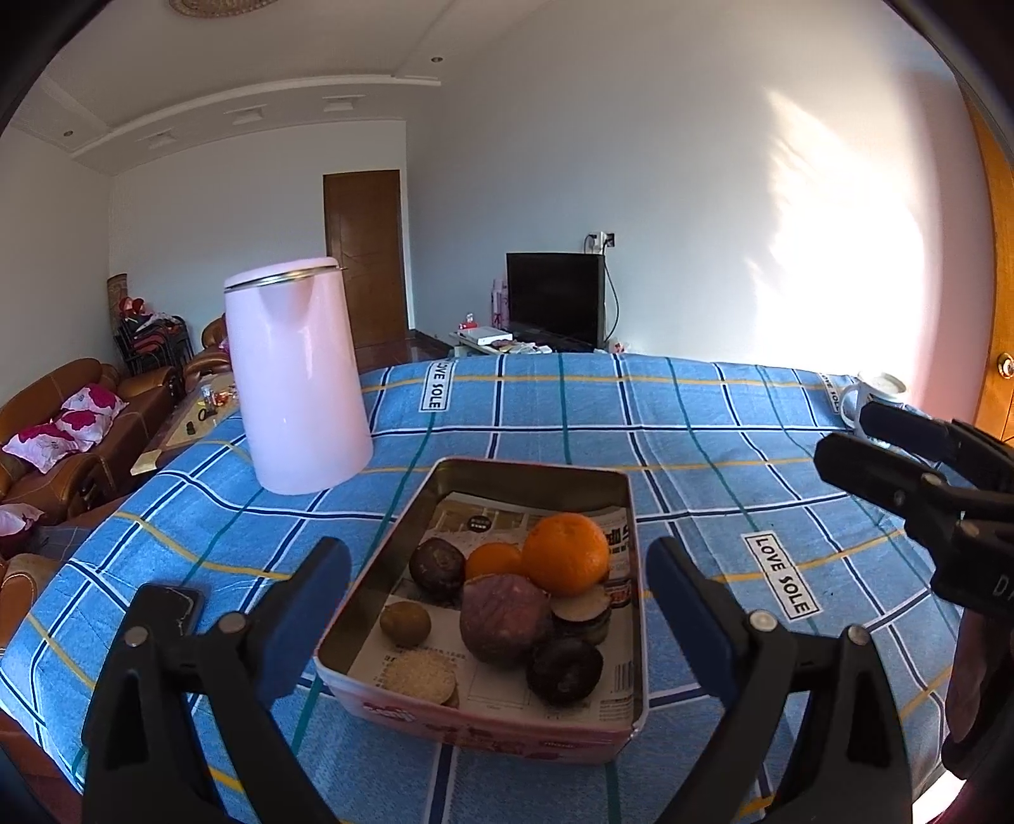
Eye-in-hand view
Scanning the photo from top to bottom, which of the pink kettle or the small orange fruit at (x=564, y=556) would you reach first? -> the pink kettle
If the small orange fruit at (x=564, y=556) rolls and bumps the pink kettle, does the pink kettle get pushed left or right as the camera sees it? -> left
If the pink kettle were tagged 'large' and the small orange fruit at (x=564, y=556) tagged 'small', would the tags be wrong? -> no
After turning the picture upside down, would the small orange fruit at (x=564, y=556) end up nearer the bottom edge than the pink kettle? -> no
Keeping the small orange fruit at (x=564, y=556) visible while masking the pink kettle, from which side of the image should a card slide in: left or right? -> left
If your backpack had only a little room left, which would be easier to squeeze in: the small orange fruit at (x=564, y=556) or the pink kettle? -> the small orange fruit
